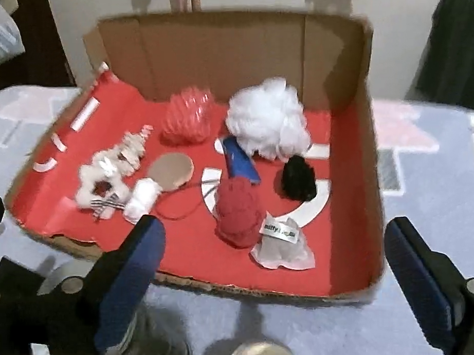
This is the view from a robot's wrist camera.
Input: Looking at the black pom-pom at (299,186), how wide is it? I need it in inches.
Output: ~1.3 inches
Input: What's the distance to the black pom-pom at (299,186) from the camera position? I need it in inches.
Output: ~11.8 inches
